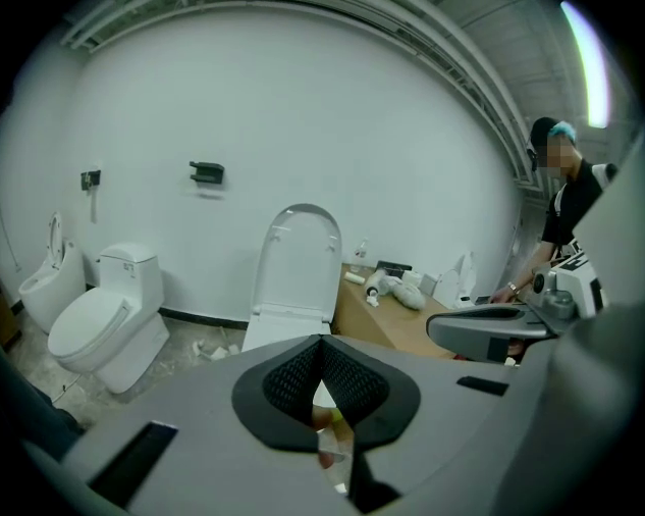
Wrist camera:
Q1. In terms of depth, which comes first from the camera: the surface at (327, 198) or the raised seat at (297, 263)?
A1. Looks like the raised seat at (297, 263).

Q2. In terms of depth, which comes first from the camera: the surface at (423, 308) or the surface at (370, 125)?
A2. Looks like the surface at (423, 308).

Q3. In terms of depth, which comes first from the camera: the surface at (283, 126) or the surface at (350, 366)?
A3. Looks like the surface at (350, 366).

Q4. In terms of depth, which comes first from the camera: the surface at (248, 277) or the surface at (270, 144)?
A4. Looks like the surface at (270, 144).

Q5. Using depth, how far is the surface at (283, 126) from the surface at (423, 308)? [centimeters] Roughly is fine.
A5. That's roughly 121 cm.

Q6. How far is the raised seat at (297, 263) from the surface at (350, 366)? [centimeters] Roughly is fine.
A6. I'd say 64 cm.

